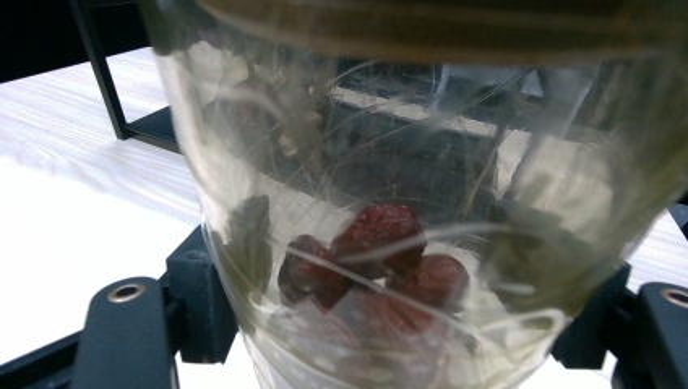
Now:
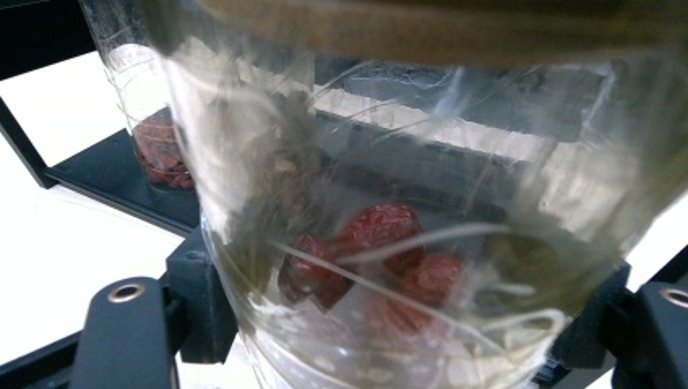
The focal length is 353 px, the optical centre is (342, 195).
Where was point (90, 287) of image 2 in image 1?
[172, 197]
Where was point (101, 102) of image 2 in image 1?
[149, 87]
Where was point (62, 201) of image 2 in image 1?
[137, 148]
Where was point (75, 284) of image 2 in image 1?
[161, 195]
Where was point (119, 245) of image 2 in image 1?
[187, 175]
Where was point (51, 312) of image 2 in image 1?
[148, 209]
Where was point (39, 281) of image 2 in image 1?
[134, 193]
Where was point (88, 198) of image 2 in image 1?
[156, 147]
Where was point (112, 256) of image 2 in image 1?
[184, 181]
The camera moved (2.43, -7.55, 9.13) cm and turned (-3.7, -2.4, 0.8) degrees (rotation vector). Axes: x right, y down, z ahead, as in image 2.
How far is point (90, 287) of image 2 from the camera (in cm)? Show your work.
Match in image 1: (172, 197)
Lens distortion: small
Without the rotation = (172, 197) rotated by (3.7, 2.4, -0.8) degrees = (190, 177)
Shift in y = 177 - 287 = -110 px
Pixels from centre = 177 - 195 = -18 px
Depth = (focal length * move down - pixels from centre * move ahead) / shift = (353 * (-7.55) - (-18) * 9.13) / (-110) = (-2665.15 - (-164.34)) / (-110) = -2500.81 / (-110) = 22.7 cm
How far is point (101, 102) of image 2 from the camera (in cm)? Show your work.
Match in image 1: (149, 87)
Lens distortion: small
Without the rotation = (149, 87) rotated by (3.7, 2.4, -0.8) degrees = (162, 67)
Shift in x = 162 - 101 = 61 px
Pixels from centre = 162 - 342 = -180 px
Depth = (focal length * move right - pixels from centre * move ahead) / shift = (353 * 2.43 - (-180) * 9.13) / 61 = (857.79 - (-1643.4)) / 61 = 2501.19 / 61 = 41.0 cm
